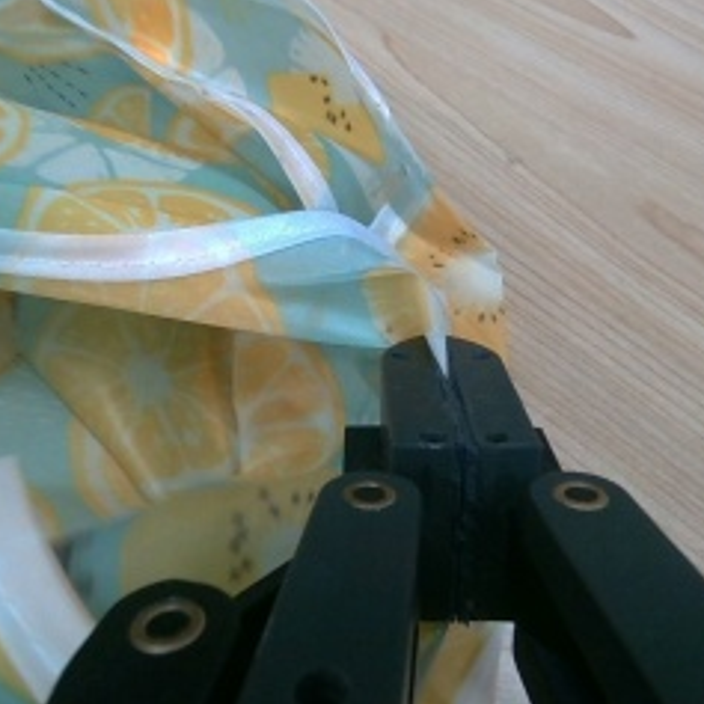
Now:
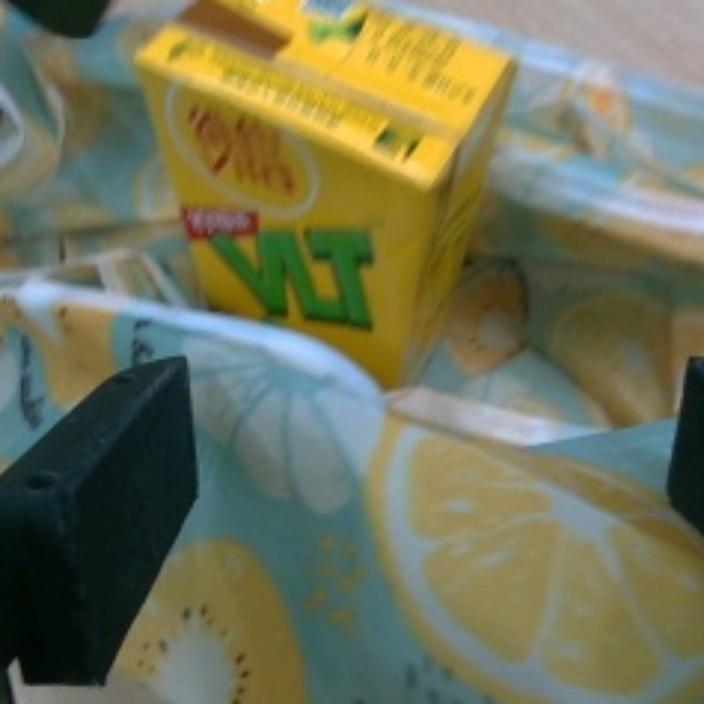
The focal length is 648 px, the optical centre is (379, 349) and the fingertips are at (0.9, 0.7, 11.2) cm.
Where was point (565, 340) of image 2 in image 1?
[56, 352]
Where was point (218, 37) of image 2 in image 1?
out of view
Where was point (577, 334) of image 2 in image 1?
[73, 342]
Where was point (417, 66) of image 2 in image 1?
out of view
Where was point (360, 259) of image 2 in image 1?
out of view
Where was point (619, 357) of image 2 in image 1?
[125, 380]
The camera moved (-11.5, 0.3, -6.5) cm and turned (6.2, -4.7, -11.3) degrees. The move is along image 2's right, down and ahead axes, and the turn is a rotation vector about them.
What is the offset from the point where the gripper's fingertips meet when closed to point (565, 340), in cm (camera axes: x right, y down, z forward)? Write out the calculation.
Same point in image 1: (56, 352)
Lens distortion: small
Corrected for the turn = (56, 352) rotated by (-6.2, 4.7, 11.3) degrees = (118, 364)
Shift in x = 118 - 565 = -447 px
Pixels from centre = 118 - 379 = -261 px
Depth = (focal length × move right - pixels from centre × move ahead) / shift = (648 × (-11.5) - (-261) × (-6.5)) / (-447) = (-7452 - 1696.5) / (-447) = -9148.5 / (-447) = 20.5 cm
Right of the camera = (x - centre x) × depth / focal length = (565 - 379) × 20.5 / 648 = 5.9 cm
Down from the camera = (y - centre y) × depth / focal length = (340 - 349) × 20.5 / 648 = -0.3 cm
Offset = (right, down, depth) - fingertips = (5.9, -0.3, 20.5) - (0.9, 0.7, 11.2) = (5.0, -1.0, 9.3) cm
Would the fingertips close on that exact spot? no
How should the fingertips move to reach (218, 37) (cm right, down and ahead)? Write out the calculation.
Same point in image 1: out of view, so can't triangulate
Estimated depth ≈ 12.2 cm
Right of the camera = (x - centre x) × depth / focal length = (218 - 379) × 12.2 / 648 = -3.0 cm
Down from the camera = (y - centre y) × depth / focal length = (37 - 349) × 12.2 / 648 = -5.9 cm
Offset = (right, down, depth) - fingertips = (-3.0, -5.9, 12.2) - (0.9, 0.7, 11.2) = (-3.9, -6.6, 1.0) cm
Would the fingertips close on that exact spot? no
